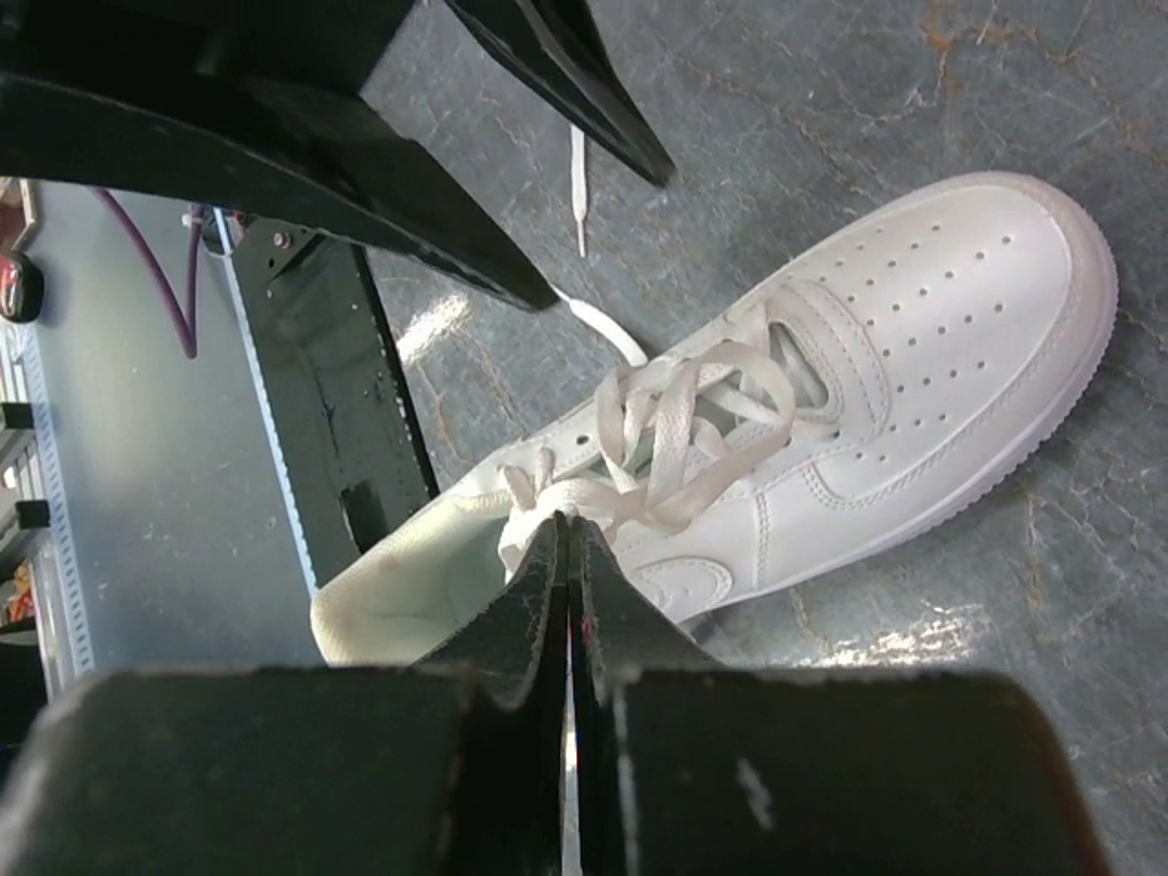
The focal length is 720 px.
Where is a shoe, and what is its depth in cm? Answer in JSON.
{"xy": [886, 375], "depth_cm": 19.9}
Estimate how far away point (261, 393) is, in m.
0.487
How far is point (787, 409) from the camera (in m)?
0.204
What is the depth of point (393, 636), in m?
0.269
